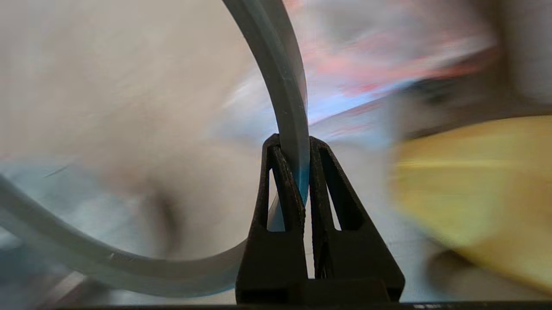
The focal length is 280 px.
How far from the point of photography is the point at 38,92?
56.3 centimetres

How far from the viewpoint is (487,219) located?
1.360ft

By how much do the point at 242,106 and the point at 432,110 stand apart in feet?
1.41

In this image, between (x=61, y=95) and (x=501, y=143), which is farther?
(x=61, y=95)

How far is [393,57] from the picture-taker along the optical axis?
1.399ft

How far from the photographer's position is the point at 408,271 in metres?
0.59

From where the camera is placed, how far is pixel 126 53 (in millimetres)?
601

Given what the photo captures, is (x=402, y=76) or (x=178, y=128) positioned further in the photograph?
(x=178, y=128)

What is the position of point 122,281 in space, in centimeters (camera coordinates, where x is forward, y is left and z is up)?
(18.2, 10.1, -8.3)

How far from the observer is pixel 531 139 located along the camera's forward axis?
0.32 meters

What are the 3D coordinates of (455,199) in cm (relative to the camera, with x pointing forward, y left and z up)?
(45.6, -29.5, -7.1)

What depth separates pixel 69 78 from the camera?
0.58 meters

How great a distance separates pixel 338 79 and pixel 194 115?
0.994ft

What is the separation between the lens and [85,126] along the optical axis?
1.843 feet

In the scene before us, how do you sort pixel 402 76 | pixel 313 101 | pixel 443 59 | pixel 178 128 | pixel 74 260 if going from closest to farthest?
pixel 74 260, pixel 443 59, pixel 402 76, pixel 313 101, pixel 178 128

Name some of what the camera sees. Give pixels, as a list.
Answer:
- hoop (282,82)

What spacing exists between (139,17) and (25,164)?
38.3cm

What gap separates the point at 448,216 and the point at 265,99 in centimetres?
38.7
